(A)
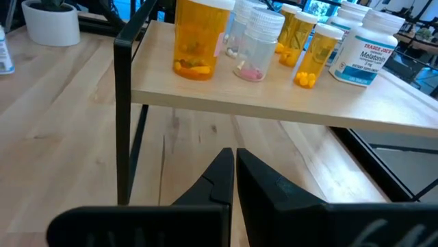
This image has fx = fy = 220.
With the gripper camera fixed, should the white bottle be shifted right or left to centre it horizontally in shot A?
left
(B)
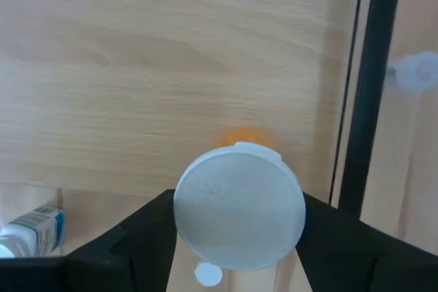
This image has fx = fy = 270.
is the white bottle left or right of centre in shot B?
left
